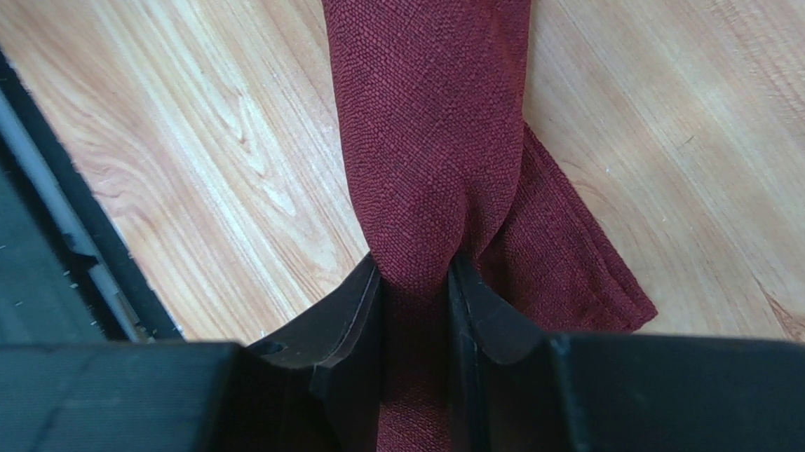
The side of the gripper that the dark maroon-red soft cloth napkin at x=458, y=186 is on is the right.
The z-distance from the camera to the dark maroon-red soft cloth napkin at x=458, y=186 is 4.5 inches.
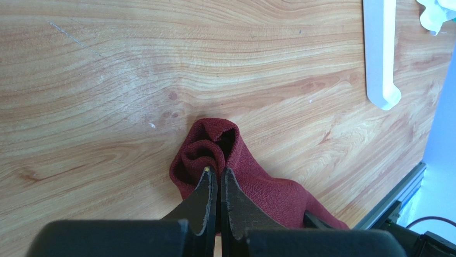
The z-distance from the camera to the dark maroon-red soft cloth napkin at x=214, y=148 is 5.9 inches.
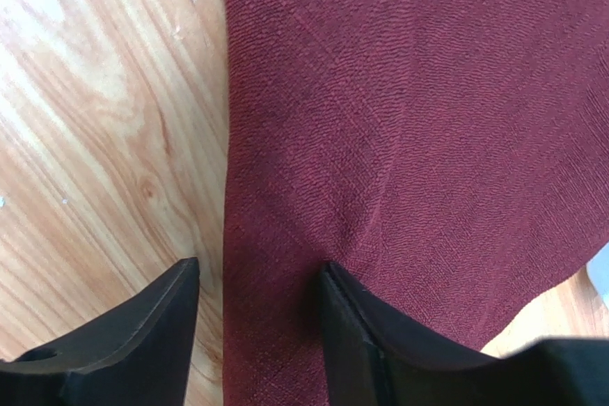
The z-distance from the camera to the dark maroon-red soft cloth napkin at x=452, y=152 is 7.0 inches.
